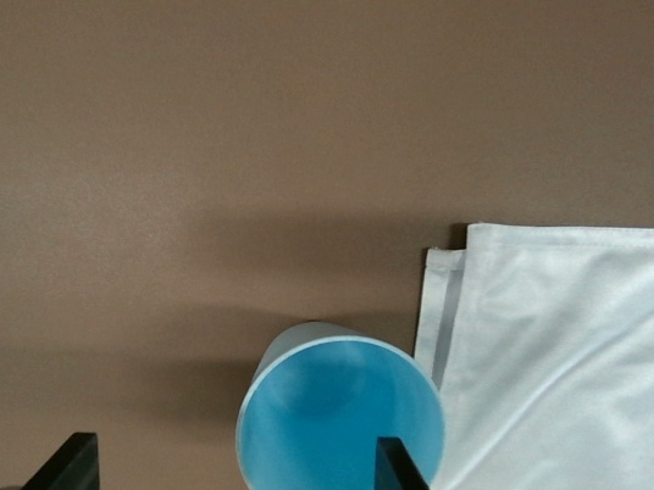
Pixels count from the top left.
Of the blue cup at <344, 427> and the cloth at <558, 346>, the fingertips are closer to the blue cup.
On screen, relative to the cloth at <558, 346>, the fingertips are lower.
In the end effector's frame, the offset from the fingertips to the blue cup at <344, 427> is 5.0 cm right, 2.0 cm down and 7.6 cm forward.
